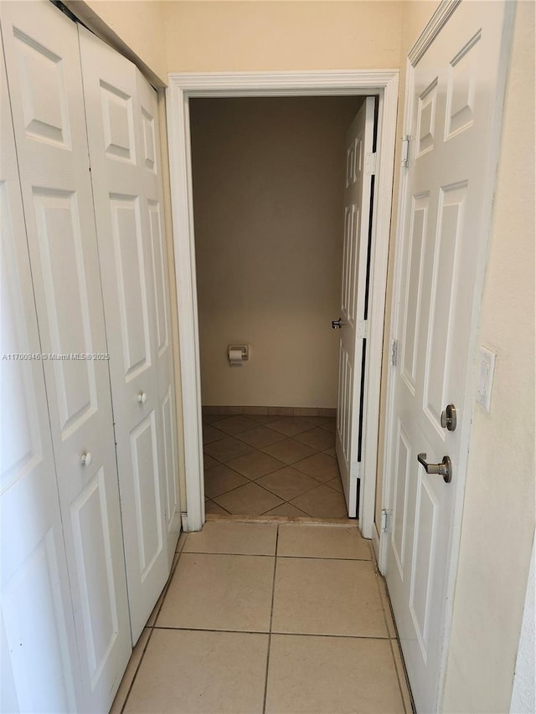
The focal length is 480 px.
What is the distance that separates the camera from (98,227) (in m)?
1.42

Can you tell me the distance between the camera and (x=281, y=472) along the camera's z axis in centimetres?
313

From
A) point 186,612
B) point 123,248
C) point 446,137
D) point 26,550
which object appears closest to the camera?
point 26,550

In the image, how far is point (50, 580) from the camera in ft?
3.80

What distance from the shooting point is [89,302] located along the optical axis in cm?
136

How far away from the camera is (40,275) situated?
1.11 meters

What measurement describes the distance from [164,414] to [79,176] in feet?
3.70

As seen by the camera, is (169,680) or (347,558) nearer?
(169,680)

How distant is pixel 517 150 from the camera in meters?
0.90

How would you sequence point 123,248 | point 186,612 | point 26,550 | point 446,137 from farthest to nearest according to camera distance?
point 186,612, point 123,248, point 446,137, point 26,550

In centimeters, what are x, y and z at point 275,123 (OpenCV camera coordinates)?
(5, -171, 349)

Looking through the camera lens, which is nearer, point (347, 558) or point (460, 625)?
point (460, 625)

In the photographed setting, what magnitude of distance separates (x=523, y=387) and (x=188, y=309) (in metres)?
1.64

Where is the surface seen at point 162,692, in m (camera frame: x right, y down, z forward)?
(-0.36, 1.16, 1.64)

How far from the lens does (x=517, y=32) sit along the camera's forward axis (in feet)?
2.91

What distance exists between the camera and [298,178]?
3.57 metres

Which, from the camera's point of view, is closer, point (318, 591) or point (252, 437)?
point (318, 591)

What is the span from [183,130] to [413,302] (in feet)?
4.05

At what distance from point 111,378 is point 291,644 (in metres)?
1.24

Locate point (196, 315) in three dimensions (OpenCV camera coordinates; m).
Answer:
(-0.35, -0.20, 2.32)

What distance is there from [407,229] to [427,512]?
3.33 feet

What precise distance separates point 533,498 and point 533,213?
493 millimetres

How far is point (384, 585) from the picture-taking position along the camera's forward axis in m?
2.14
